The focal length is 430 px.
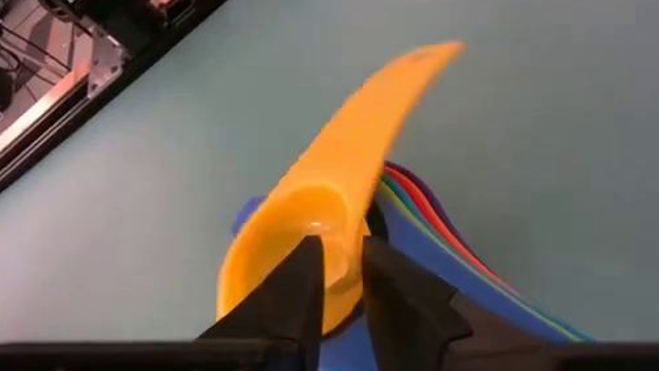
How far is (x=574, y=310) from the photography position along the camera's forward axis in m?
0.15

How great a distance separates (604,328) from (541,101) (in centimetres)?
9.9

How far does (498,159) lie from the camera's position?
194 millimetres

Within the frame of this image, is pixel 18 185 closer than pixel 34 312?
No

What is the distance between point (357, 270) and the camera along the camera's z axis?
106mm

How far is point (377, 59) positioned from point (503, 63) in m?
0.07

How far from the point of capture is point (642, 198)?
16.0cm

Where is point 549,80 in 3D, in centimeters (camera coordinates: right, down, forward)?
(10.1, -4.8, 20.0)

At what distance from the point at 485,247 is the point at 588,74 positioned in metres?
0.09

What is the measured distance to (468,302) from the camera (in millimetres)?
72

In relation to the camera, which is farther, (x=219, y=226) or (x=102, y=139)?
(x=102, y=139)

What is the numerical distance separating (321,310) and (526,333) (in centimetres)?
3.9

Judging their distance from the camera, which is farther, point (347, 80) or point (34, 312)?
point (34, 312)

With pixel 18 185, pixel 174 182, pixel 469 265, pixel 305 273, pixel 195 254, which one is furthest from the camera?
pixel 18 185

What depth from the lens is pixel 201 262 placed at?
0.831 feet

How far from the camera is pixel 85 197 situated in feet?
1.17

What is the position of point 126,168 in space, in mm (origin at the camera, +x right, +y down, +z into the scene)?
(-172, -14, 347)

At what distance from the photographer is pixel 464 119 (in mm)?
212

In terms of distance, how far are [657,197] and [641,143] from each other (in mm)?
23

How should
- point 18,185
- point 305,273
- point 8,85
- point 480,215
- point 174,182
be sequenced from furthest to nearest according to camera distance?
point 8,85 → point 18,185 → point 174,182 → point 480,215 → point 305,273

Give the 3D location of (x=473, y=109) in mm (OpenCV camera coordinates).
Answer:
(70, -37, 213)

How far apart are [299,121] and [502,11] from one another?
0.429ft

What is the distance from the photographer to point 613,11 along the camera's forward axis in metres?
0.20
